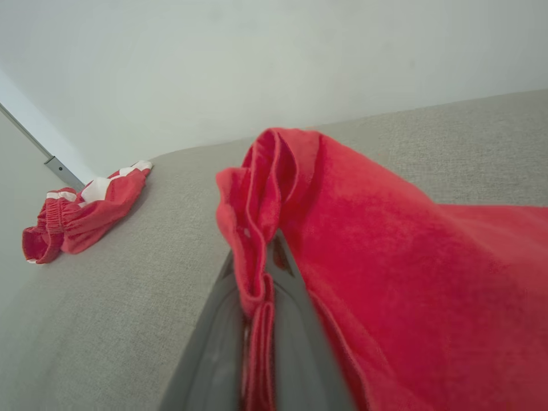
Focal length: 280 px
- distance camera the spot at pixel (x=33, y=194)
Measure in cm. Round it.
= 96
- what depth is the spot at pixel (x=274, y=90) at
Measure in cm. Round it.
= 57
- Tell me how far into the scene the spot at pixel (x=16, y=164) sits, measured from the camera. Measure in cm. Round it.
= 92
- In terms of depth, which comes first from the camera: the spot at pixel (x=198, y=261) or the spot at pixel (x=3, y=356)?
= spot at pixel (x=198, y=261)
- Find the distance between the spot at pixel (x=470, y=160) and the camera. Measure in cm. Round it.
= 22
- is the spot at pixel (x=405, y=137) closer than 20 centimeters to the camera
True or false?
= False.
